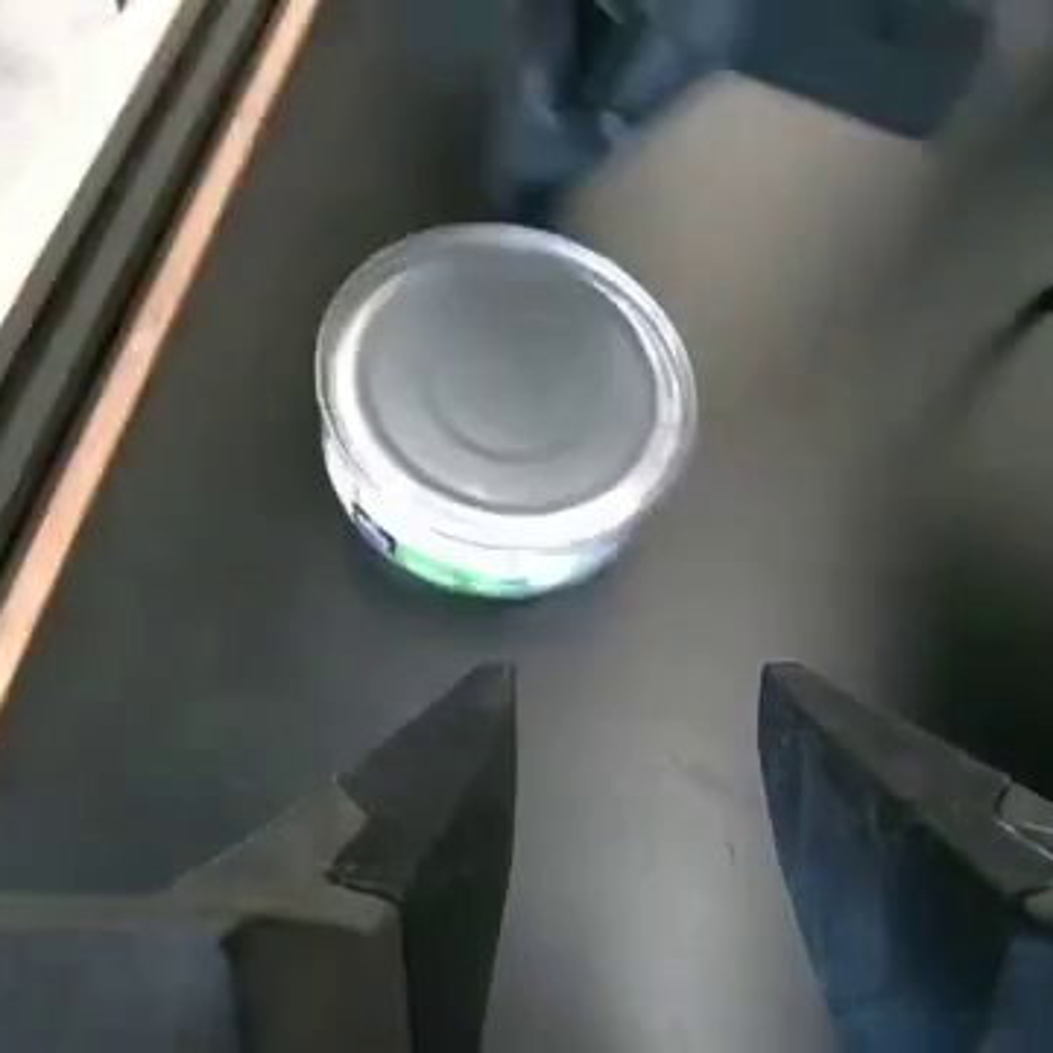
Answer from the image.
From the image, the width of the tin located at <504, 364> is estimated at 0.080 m.
